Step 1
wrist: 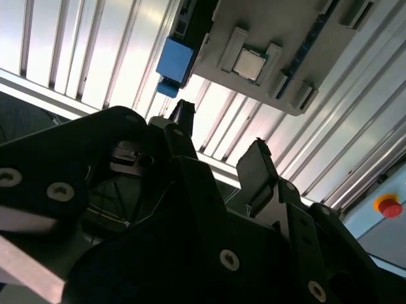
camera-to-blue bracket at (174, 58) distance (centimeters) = 18.8
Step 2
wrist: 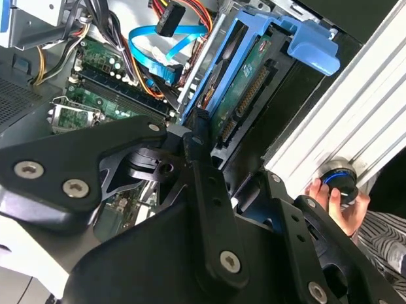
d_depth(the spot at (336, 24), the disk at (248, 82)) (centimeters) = 6.8
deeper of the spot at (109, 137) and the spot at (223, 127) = spot at (223, 127)
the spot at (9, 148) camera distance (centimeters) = 6.8
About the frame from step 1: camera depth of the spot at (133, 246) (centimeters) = 6.5
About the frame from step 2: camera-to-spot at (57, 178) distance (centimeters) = 6.7
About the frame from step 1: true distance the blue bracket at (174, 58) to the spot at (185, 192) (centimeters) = 13.5
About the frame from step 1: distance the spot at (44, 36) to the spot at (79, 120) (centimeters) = 32.7
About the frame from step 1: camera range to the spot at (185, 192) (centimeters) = 8.0
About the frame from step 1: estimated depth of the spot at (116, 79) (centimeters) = 36.2
